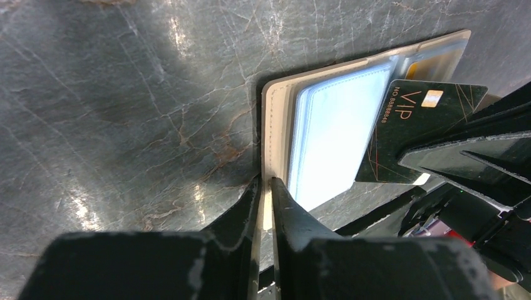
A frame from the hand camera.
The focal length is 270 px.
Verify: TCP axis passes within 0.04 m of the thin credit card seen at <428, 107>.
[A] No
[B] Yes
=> A
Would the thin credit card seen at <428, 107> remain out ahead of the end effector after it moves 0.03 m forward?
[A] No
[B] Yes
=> B
